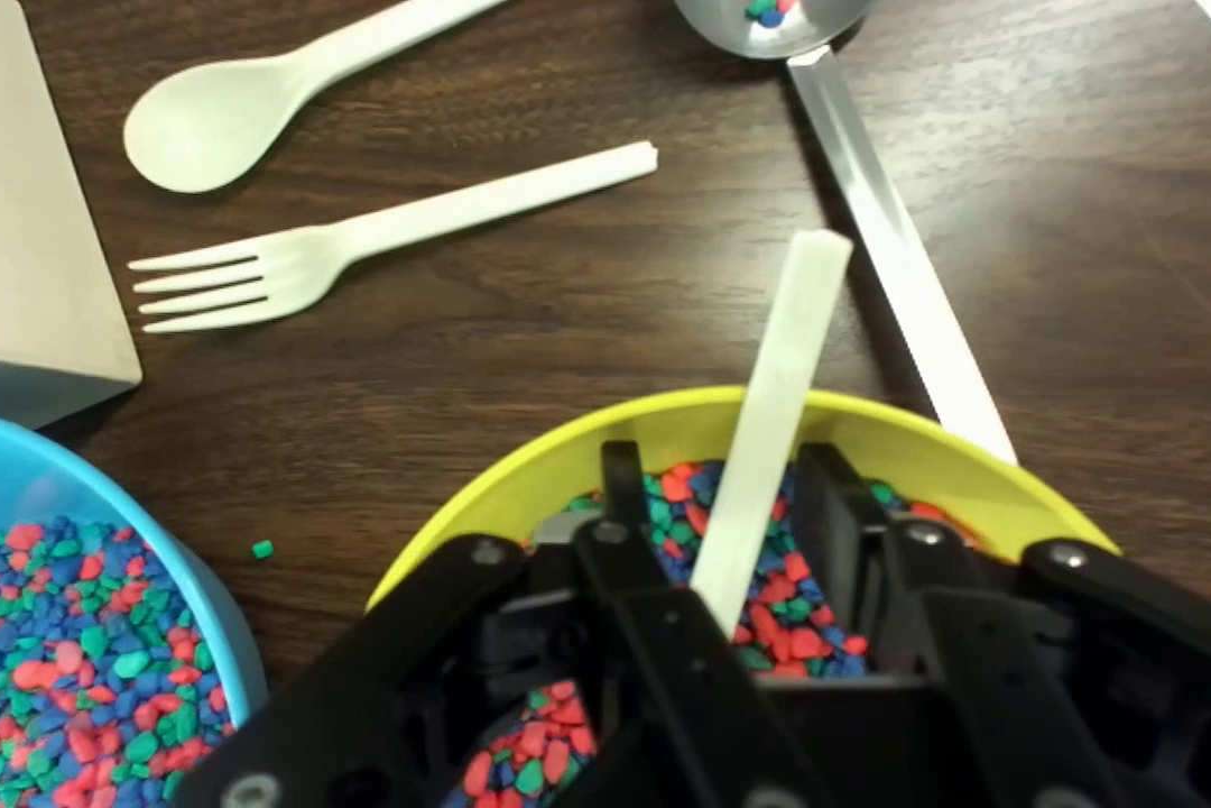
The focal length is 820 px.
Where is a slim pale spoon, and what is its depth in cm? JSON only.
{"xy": [773, 416], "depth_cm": 15.7}
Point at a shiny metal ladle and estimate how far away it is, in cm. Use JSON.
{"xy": [904, 264], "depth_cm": 20.5}
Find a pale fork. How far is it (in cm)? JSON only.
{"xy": [404, 225], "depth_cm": 23.0}
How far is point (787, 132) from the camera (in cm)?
22.9
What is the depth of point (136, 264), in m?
0.229
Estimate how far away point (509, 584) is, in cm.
11.8
